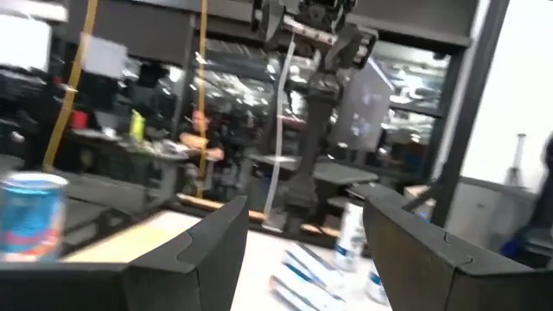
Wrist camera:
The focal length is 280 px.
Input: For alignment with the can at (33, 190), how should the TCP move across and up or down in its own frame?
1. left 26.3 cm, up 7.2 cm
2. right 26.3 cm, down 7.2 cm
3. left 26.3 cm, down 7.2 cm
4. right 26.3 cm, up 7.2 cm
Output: 3
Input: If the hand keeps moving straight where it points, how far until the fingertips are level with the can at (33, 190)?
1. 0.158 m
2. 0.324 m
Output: 1
